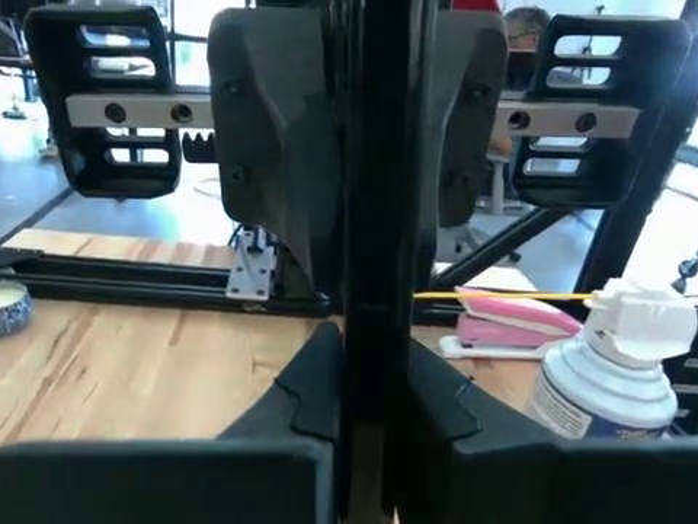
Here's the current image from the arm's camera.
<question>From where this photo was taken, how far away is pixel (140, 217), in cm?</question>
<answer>around 277.5cm</answer>
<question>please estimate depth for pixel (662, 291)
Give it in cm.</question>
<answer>around 24.4cm</answer>
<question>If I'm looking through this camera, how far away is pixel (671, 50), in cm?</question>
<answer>around 14.3cm</answer>
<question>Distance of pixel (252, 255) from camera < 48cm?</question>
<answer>no</answer>
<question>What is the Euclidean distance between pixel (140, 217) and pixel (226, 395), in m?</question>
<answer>around 2.645m</answer>
